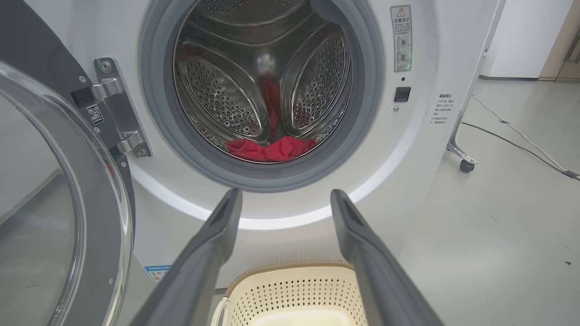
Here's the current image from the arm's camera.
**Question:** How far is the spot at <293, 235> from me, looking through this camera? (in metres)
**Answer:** roughly 0.41 m

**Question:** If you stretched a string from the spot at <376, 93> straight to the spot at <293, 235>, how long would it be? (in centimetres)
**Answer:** roughly 28 cm

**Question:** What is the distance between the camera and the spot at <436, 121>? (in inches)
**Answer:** roughly 12 in

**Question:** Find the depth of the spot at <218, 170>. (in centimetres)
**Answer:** roughly 35 cm

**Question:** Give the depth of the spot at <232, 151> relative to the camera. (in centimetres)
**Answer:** roughly 42 cm

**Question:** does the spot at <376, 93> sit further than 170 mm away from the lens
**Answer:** yes

